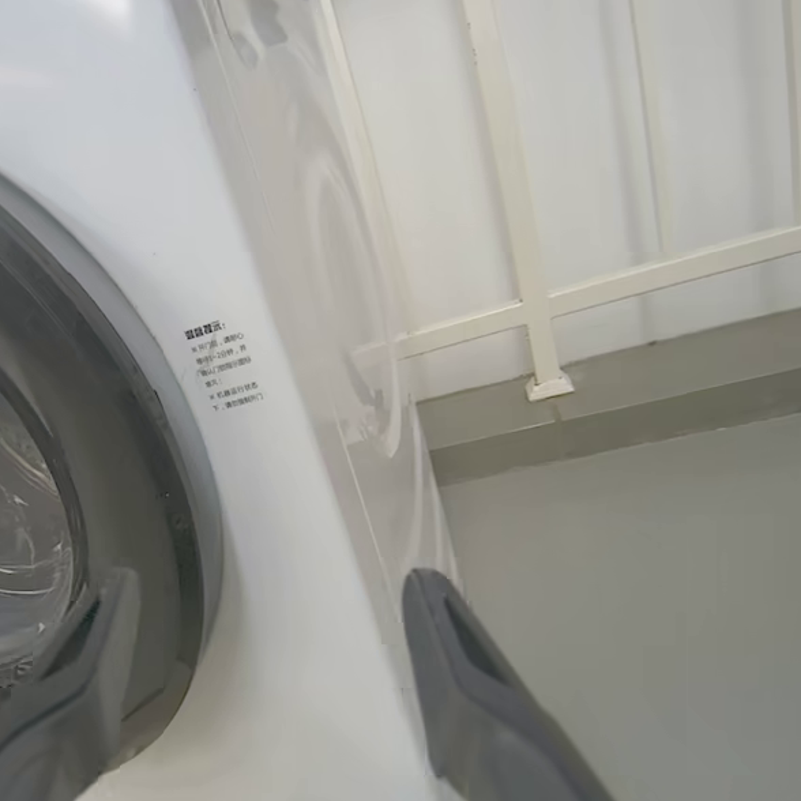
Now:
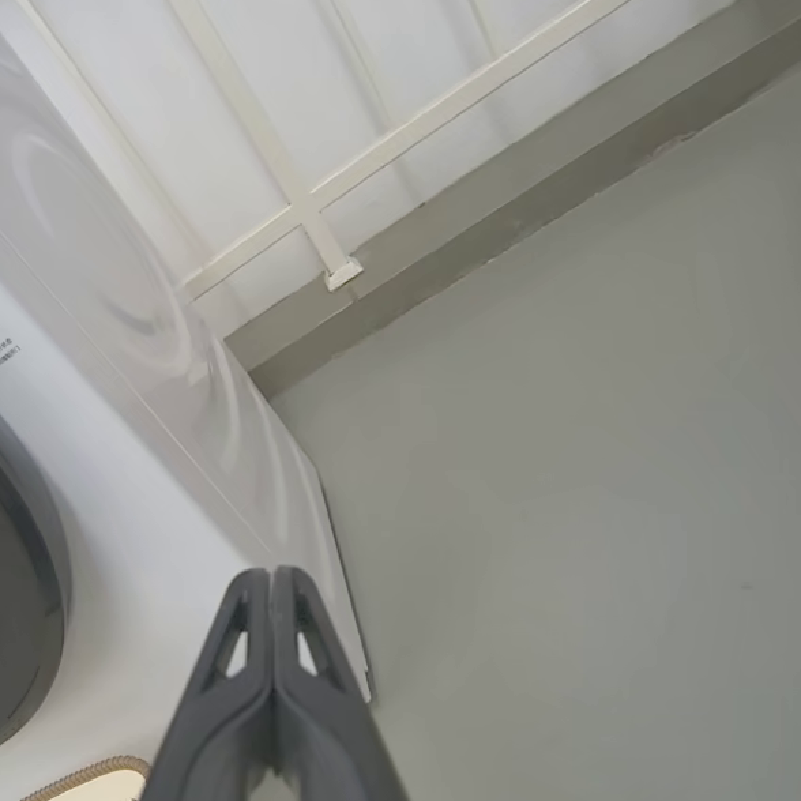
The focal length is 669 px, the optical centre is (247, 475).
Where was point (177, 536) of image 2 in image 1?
[340, 649]
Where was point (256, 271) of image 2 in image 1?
[456, 355]
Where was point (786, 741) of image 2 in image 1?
out of view
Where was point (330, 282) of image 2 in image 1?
[533, 391]
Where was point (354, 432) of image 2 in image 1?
[513, 561]
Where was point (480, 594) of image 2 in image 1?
out of view
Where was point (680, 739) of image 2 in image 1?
out of view
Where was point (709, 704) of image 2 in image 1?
out of view
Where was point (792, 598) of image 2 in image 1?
out of view
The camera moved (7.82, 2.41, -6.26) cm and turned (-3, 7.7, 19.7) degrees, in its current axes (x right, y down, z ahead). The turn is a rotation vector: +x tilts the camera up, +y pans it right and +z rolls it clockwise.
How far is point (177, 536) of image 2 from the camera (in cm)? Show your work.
Same point in image 1: (340, 649)
Lens distortion: small
Corrected for the turn = (340, 649) rotated by (3, -7.7, -19.7) degrees = (297, 585)
Disparity in x = 297 - 177 = 120 px
Pixels from centre = 297 - 247 = 50 px
Depth = (focal length * move right - pixels from centre * move ahead) / disparity = (669 * 7.82 - 50 * (-6.26)) / 120 = (5231.58 - (-313)) / 120 = 5544.58 / 120 = 46.2 cm
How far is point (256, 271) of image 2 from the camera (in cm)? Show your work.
Same point in image 1: (456, 355)
Lens distortion: small
Corrected for the turn = (456, 355) rotated by (3, -7.7, -19.7) degrees = (307, 275)
Disparity in x = 307 - 256 = 51 px
Pixels from centre = 307 - 247 = 60 px
Depth = (focal length * move right - pixels from centre * move ahead) / disparity = (669 * 7.82 - 60 * (-6.26)) / 51 = (5231.58 - (-375.6)) / 51 = 5607.18 / 51 = 109.9 cm
